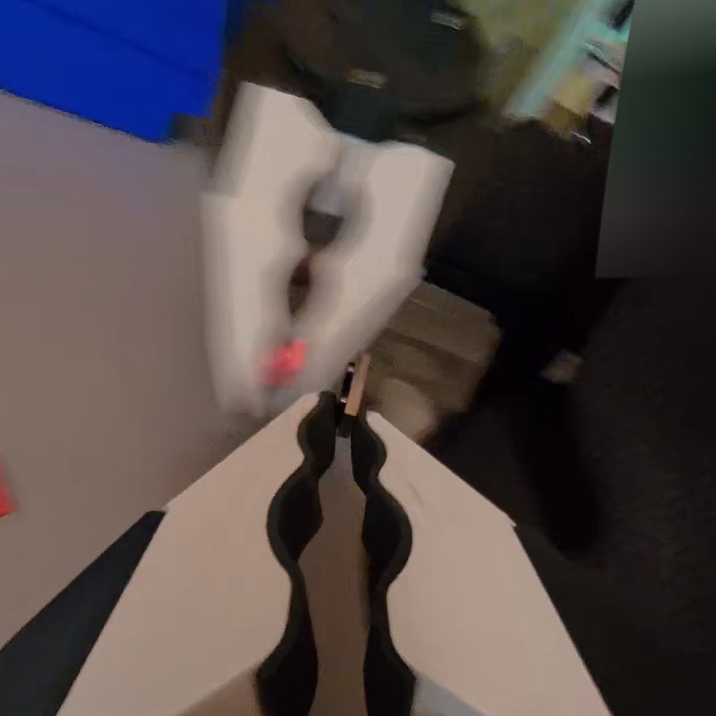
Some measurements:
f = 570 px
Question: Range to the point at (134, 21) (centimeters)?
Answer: The point at (134, 21) sits about 34.9 centimeters away.

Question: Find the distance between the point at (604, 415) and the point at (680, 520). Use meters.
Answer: Estimated: 0.058 meters.

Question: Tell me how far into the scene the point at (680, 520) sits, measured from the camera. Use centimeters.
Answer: That's 18.9 centimeters.

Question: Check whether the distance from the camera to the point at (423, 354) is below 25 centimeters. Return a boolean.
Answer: False

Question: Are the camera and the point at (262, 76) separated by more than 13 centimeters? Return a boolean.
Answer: True

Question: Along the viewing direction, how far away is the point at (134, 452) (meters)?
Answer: 0.215 meters from the camera.

